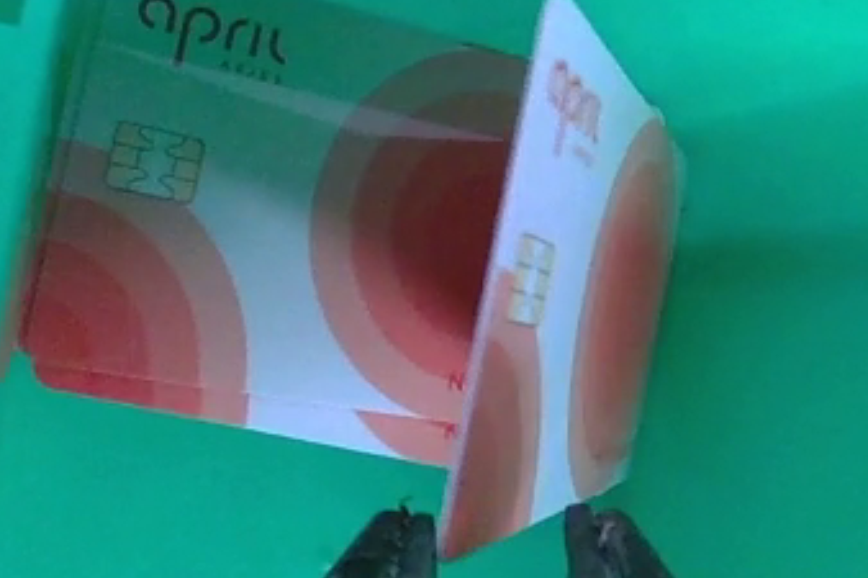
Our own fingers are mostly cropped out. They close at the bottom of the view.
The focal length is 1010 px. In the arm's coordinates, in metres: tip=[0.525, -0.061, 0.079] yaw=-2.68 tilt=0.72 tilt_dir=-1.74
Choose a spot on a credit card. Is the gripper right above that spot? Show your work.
Credit card: at (568, 296)
Where the gripper would land: (310, 475)
Offset right in the picture ~ 0.015 m
Offset up in the picture ~ 0.026 m
Picture right, in the arm's axes = (cos(yaw), sin(yaw)) = (cos(-2.68), sin(-2.68)) = (-0.895, -0.445)
Picture up, in the arm's axes = (-sin(yaw), cos(yaw)) = (0.445, -0.895)
Move = offset right * picture right + offset up * picture up = 0.015 * (-0.895, -0.445) + 0.026 * (0.445, -0.895) = (-0.002, -0.030) m
New position = tip + move = (0.525, -0.061) + (-0.002, -0.030) = (0.523, -0.091) m
Length of the move = sqrt((-0.002)**2 + (-0.030)**2) = 0.030 m
Lined up (within 0.02 m)? 0.030 >= 0.02, so no
